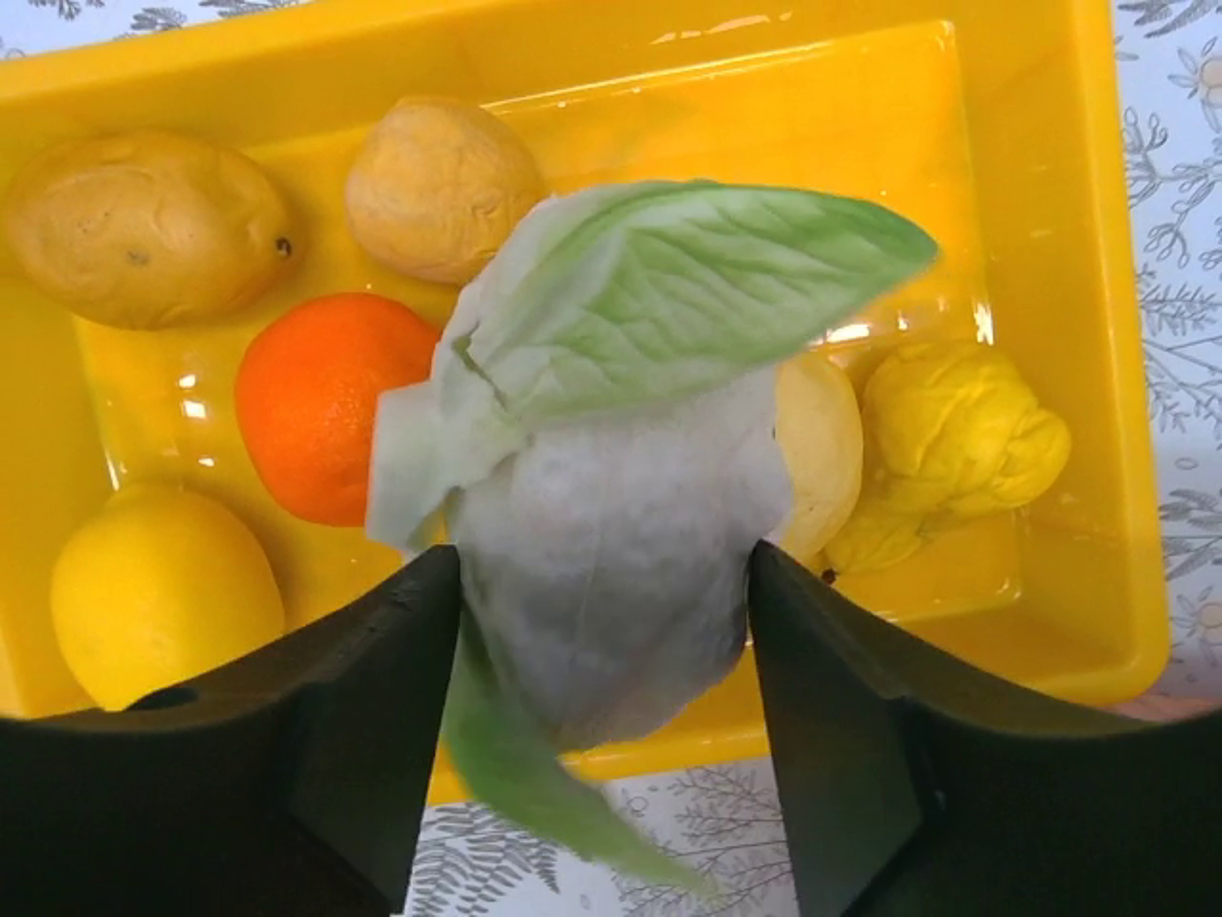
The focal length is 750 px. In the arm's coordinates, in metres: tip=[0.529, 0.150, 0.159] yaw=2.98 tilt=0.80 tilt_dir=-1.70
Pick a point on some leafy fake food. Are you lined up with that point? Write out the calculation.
Leafy fake food: pixel (592, 447)
Where the gripper would land, going straight down: (604, 563)
Error right in the picture ≈ 0.000 m
Error up in the picture ≈ 0.024 m
Picture right, in the arm's axes = (cos(yaw), sin(yaw)) = (cos(2.98), sin(2.98)) = (-0.987, 0.161)
Picture up, in the arm's axes = (-sin(yaw), cos(yaw)) = (-0.161, -0.987)
Move = error right · picture right + error up · picture up = 0.000 · (-0.987, 0.161) + 0.024 · (-0.161, -0.987) = (-0.004, -0.024) m
Goal = tip + move = (0.529, 0.150) + (-0.004, -0.024) = (0.525, 0.126) m
Length of the move = √((-0.004)² + (-0.024)²) = 0.024 m
Lined up (within 0.02 m)? 0.024 ≥ 0.02, so no
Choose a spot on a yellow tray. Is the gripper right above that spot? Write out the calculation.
Yellow tray: pixel (961, 113)
Where the gripper would land, going straight down: (604, 563)
Error right in the picture ≈ 0.122 m
Error up in the picture ≈ 0.137 m
Picture right, in the arm's axes = (cos(yaw), sin(yaw)) = (cos(2.98), sin(2.98)) = (-0.987, 0.161)
Picture up, in the arm's axes = (-sin(yaw), cos(yaw)) = (-0.161, -0.987)
Move = error right · picture right + error up · picture up = 0.122 · (-0.987, 0.161) + 0.137 · (-0.161, -0.987) = (-0.142, -0.116) m
Goal = tip + move = (0.529, 0.150) + (-0.142, -0.116) = (0.387, 0.034) m
Length of the move = √((-0.142)² + (-0.116)²) = 0.183 m
Lined up (within 0.02 m)? 0.183 ≥ 0.02, so no
